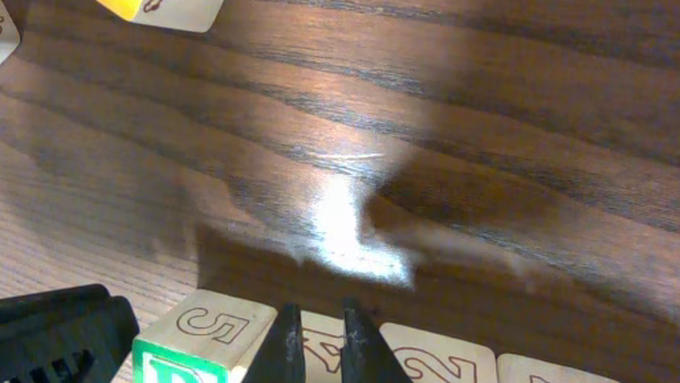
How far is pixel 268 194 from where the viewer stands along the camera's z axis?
123 millimetres

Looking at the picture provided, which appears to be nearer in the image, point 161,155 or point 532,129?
point 532,129

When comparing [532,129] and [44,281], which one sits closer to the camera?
[532,129]

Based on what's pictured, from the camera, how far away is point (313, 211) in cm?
12.1

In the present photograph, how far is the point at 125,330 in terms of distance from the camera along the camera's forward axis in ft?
0.381

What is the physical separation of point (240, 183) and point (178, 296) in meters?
0.048

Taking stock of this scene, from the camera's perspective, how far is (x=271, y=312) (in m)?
0.130

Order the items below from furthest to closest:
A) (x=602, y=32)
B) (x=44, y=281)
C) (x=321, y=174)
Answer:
(x=44, y=281), (x=321, y=174), (x=602, y=32)

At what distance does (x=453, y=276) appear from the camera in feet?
0.373

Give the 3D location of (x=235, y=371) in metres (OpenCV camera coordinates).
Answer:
(-0.026, 0.044, 0.104)

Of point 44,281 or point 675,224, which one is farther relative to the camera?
point 44,281

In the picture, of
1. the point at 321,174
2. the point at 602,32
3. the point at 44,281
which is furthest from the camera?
the point at 44,281

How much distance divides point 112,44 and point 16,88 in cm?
4.7

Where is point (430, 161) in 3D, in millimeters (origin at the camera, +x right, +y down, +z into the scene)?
(22, -8, 108)

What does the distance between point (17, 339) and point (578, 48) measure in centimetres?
13.7

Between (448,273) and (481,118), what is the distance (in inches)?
1.59

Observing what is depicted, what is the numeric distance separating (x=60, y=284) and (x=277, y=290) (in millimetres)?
93

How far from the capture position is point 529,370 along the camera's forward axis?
108 millimetres

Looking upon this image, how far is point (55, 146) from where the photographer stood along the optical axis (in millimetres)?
143

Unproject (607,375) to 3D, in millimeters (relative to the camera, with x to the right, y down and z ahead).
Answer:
(64, 44, 109)

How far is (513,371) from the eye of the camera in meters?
0.107

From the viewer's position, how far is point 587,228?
0.336 ft

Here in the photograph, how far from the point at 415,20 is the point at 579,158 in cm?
4.9
